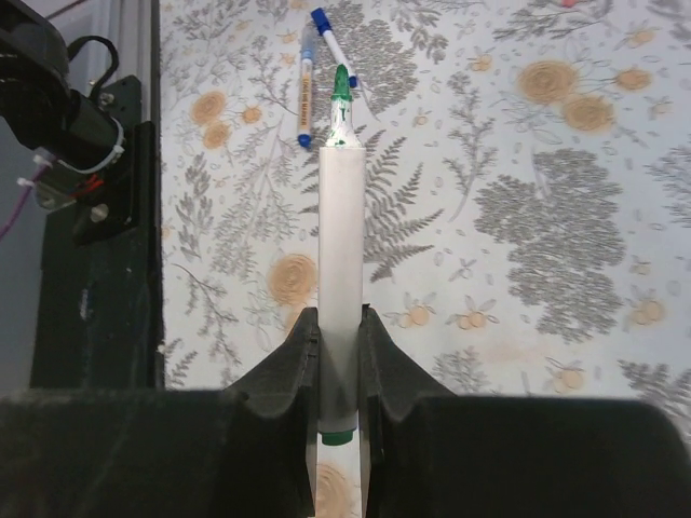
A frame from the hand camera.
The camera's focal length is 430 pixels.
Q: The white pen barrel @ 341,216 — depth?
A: 11.6 centimetres.
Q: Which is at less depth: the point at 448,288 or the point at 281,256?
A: The point at 448,288.
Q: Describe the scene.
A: A dark gripper holds a white marker with a green tip upright in the view, above a pale surface printed with grey leaves and tan flowers. Two more pens with blue parts lie near the top. Dark mechanical equipment with a cable is visible on the left.
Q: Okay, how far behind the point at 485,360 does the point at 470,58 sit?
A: 8.4 centimetres.
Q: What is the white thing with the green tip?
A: It is a marker pen, with its green tip uncapped.
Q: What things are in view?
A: In view are a green-tipped white marker, two pens with blue parts, gripper jaws, a leaf-and-flower patterned surface and some dark equipment with cables.
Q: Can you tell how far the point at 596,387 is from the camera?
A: 23.2 centimetres.
